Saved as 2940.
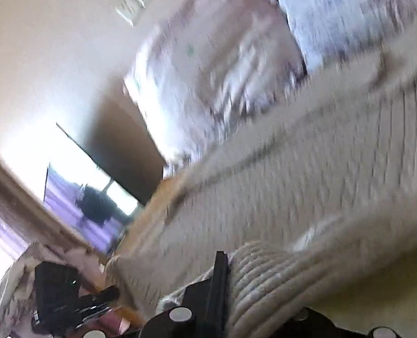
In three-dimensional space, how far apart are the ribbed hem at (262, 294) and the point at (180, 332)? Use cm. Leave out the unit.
3
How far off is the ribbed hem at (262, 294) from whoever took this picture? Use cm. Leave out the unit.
8
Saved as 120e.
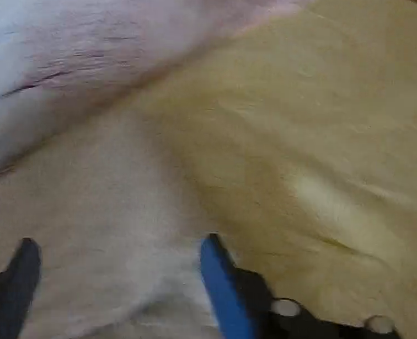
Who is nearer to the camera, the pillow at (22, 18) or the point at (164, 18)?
pillow at (22, 18)
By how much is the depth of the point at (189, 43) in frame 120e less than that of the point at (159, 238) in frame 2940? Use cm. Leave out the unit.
18
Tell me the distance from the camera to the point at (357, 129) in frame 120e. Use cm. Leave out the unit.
22
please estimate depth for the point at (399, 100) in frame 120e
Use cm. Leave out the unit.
22
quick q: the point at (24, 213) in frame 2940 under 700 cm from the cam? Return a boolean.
True
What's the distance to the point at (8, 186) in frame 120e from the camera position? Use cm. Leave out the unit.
26
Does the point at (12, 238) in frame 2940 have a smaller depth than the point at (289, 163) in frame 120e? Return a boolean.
False
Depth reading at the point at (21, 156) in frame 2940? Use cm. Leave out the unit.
208
